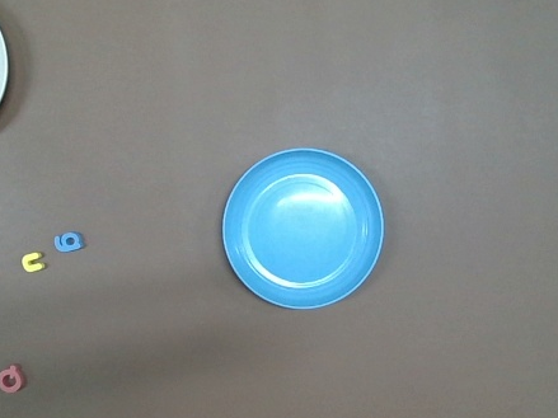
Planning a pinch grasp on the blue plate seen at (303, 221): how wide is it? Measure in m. Approximately 0.196 m.
